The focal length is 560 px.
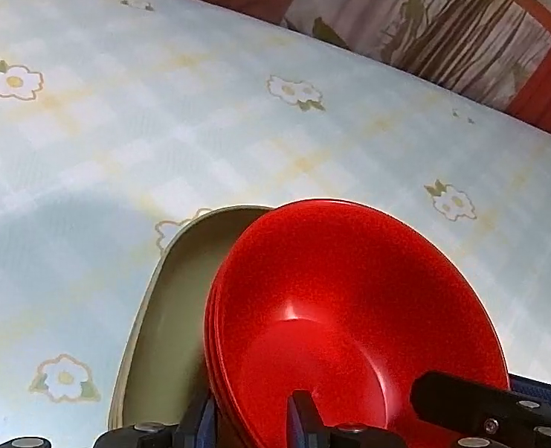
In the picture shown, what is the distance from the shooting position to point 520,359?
0.324m

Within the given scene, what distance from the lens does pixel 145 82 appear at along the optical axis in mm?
340

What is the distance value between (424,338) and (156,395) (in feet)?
0.351

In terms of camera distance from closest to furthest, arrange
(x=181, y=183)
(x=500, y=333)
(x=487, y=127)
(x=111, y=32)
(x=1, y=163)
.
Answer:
(x=1, y=163)
(x=181, y=183)
(x=500, y=333)
(x=111, y=32)
(x=487, y=127)

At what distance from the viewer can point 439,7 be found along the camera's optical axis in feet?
1.795

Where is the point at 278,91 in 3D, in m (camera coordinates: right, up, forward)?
(0.003, 0.095, 0.395)

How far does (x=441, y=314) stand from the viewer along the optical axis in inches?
8.39

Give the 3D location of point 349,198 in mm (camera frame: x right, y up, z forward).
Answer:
(46, 16, 348)

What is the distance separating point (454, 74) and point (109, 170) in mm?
465

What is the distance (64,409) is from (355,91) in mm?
344

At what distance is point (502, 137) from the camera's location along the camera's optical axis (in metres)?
0.530

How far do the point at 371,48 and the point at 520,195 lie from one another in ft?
0.781

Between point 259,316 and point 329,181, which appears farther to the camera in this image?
point 329,181

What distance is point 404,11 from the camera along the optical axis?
0.554 meters

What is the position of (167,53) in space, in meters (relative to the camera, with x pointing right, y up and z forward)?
(-0.074, 0.120, 0.371)

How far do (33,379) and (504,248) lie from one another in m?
0.335

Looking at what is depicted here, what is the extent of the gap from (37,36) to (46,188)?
0.446 ft

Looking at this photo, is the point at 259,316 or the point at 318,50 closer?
the point at 259,316

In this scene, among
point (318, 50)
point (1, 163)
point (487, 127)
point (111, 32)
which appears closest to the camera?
point (1, 163)

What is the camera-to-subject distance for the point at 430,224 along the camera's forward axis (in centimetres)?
36.9

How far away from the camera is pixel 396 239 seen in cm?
21.3

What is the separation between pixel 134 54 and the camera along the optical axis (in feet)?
1.165

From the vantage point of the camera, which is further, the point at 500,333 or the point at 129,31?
the point at 129,31
